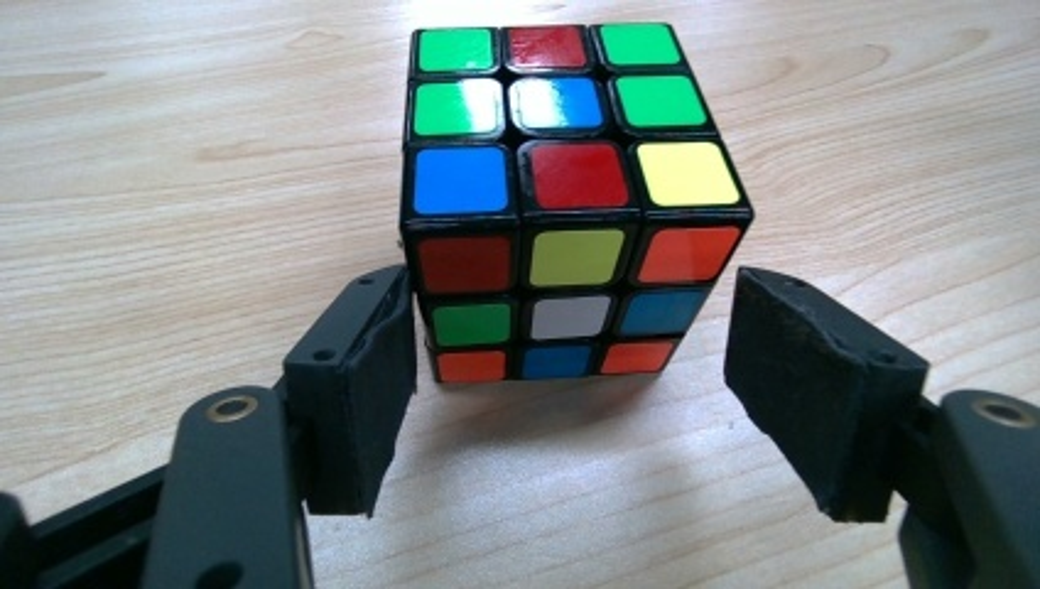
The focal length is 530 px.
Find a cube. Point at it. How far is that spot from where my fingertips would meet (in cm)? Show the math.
Where the fingertips would meet: pixel (564, 329), depth: about 11.4 cm
Cube: pixel (575, 207), depth: about 7.1 cm
Forward = object depth - fingertip depth = 7.1 - 11.4 = -4.3 cm
Right of the fingertips: about -0.2 cm
Down from the fingertips: about -1.9 cm
Distance = sqrt(forward^2 + right^2 + down^2) = sqrt((-4.3)^2 + (-0.2)^2 + (-1.9)^2) = 4.7 cm
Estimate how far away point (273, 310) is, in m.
0.136
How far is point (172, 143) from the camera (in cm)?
17.0
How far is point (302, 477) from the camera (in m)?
0.066
